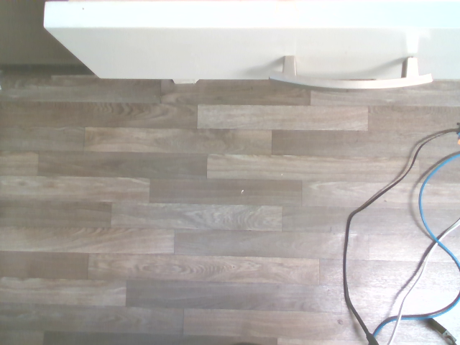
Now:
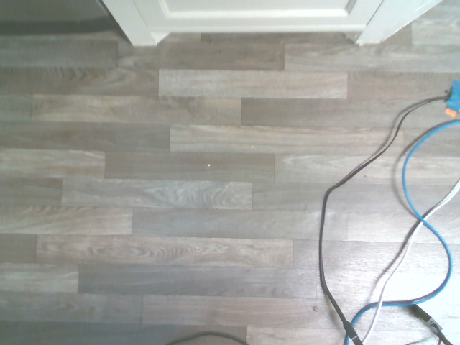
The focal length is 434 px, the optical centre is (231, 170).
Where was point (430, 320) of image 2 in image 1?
[445, 333]
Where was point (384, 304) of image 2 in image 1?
[402, 317]
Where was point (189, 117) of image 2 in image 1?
[224, 147]
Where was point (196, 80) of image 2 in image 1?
[231, 114]
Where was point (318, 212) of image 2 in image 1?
[341, 233]
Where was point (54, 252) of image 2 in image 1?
[104, 269]
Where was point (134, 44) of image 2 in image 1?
[175, 82]
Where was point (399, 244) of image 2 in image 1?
[416, 262]
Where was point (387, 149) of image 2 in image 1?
[405, 177]
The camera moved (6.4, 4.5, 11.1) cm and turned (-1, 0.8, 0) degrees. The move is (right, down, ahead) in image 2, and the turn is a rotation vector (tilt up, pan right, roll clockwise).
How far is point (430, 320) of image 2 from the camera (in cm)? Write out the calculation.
Same point in image 1: (445, 333)
Lens distortion: small
Corrected for the turn = (445, 333) rotated by (1, -0.8, 0) degrees = (436, 323)
Shift in x = 436 − 430 = 6 px, too small to triangulate
Depth ≈ 89.8 cm
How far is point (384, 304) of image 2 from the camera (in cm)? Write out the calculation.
Same point in image 1: (402, 317)
Lens distortion: small
Corrected for the turn = (402, 317) rotated by (1, -0.8, 0) degrees = (394, 308)
Shift in x = 394 − 384 = 10 px
Pixels from centre = 394 − 231 = 163 px
Depth = (focal length × move right − pixels from centre × move ahead) / shift = (434 × 6.4 − 163 × 11.1) / 10 = (2777.6 − 1809.3) / 10 = 968.3 / 10 = 96.8 cm
